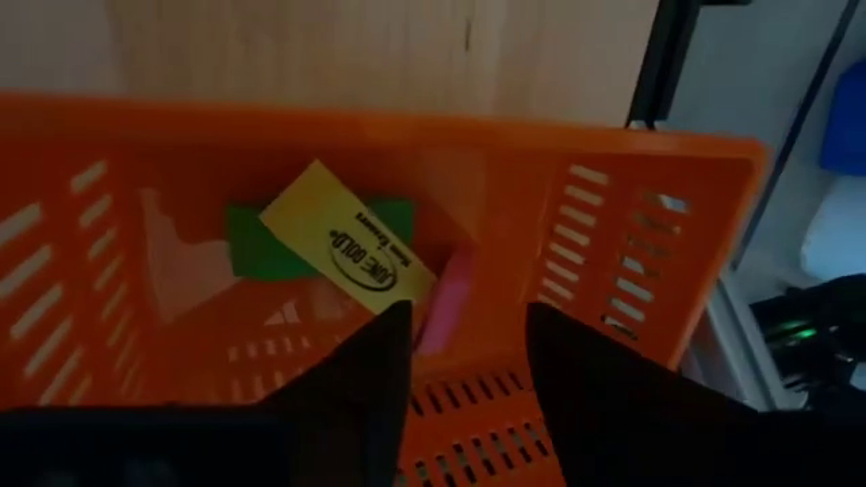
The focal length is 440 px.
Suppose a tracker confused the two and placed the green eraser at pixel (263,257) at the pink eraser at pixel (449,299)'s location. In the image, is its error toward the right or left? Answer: right
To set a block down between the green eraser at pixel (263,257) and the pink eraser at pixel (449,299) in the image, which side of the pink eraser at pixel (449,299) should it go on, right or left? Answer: left
